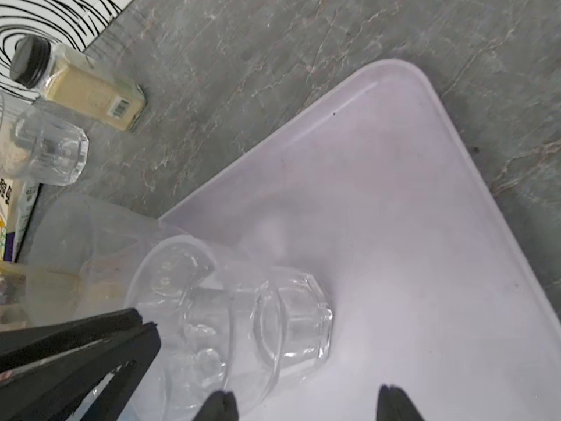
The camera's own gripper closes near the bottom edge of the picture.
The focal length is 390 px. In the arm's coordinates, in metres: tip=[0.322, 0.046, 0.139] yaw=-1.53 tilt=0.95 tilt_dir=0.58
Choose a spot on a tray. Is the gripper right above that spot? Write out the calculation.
Tray: pixel (357, 199)
Where the gripper would land: (447, 360)
Offset right in the picture ≈ -0.045 m
Offset up in the picture ≈ 0.084 m
Picture right, in the arm's axes = (cos(yaw), sin(yaw)) = (cos(-1.53), sin(-1.53)) = (0.041, -0.999)
Picture up, in the arm's axes = (-sin(yaw), cos(yaw)) = (0.999, 0.041)
Move = offset right × picture right + offset up × picture up = -0.045 × (0.041, -0.999) + 0.084 × (0.999, 0.041) = (0.082, 0.048) m
New position = tip + move = (0.322, 0.046) + (0.082, 0.048) = (0.404, 0.094) m
Distance to move = √(0.082² + 0.048²) = 0.095 m
Lined up (within 0.02 m)? 0.095 ≥ 0.02, so no
